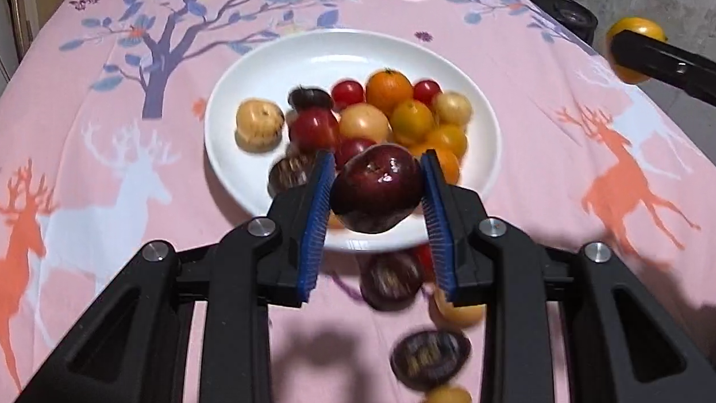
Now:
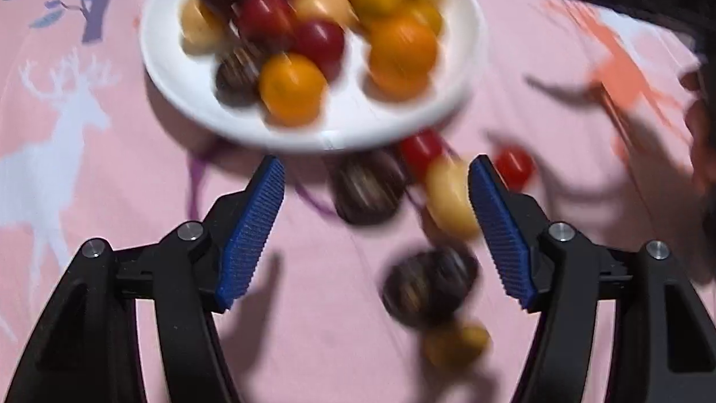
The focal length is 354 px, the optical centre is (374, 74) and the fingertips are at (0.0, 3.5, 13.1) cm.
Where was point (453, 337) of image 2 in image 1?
[444, 399]
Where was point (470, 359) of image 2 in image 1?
out of view
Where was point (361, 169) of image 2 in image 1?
[385, 265]
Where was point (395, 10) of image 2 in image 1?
[425, 129]
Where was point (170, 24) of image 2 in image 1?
[228, 120]
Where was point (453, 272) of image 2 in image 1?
[447, 348]
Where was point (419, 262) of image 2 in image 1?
[422, 337]
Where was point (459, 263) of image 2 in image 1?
[454, 342]
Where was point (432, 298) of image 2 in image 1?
[429, 365]
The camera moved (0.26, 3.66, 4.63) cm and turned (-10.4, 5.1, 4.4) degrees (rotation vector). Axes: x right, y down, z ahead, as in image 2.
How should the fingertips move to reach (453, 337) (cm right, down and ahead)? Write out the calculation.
Match in image 1: (444, 399)
Lens distortion: too large to triangulate
Depth ~ 12.4 cm
Right of the camera ~ 3.5 cm
Down from the camera ~ 11.9 cm
Offset = (right, down, depth) - fingertips = (3.5, 11.9, 12.4) - (0.0, 3.5, 13.1) = (3.5, 8.4, -0.7) cm
Between the fingers? no
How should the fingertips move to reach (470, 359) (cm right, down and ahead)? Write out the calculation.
Match in image 1: out of view, so can't triangulate
Depth ~ 11.7 cm
Right of the camera ~ 4.4 cm
Down from the camera ~ 12.9 cm
Offset = (right, down, depth) - fingertips = (4.4, 12.9, 11.7) - (0.0, 3.5, 13.1) = (4.4, 9.4, -1.4) cm
Between the fingers? no
